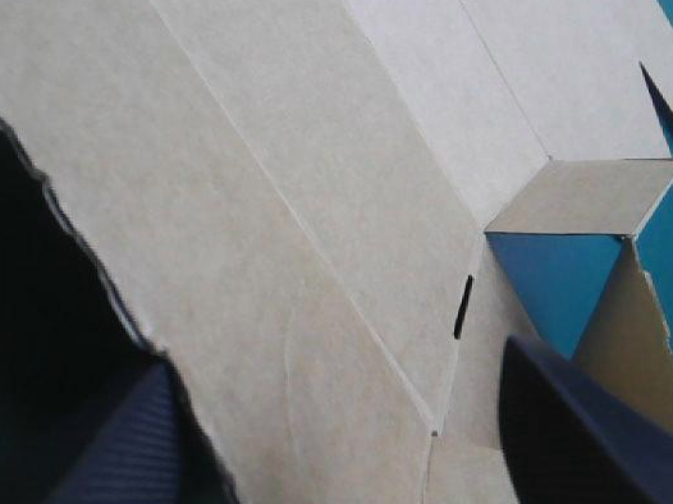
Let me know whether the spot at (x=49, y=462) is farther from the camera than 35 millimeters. yep
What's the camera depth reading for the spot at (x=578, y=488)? Depth: 88 millimeters.
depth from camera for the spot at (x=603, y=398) About 93 millimeters from the camera.
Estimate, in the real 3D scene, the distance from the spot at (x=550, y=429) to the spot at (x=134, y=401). It's about 62 millimeters.
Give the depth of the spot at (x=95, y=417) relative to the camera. 90 millimeters, roughly.
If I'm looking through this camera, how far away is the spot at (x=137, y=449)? Around 94 millimeters.
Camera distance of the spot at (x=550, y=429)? It's about 97 millimeters away.
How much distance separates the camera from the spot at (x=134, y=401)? 94 millimeters from the camera.
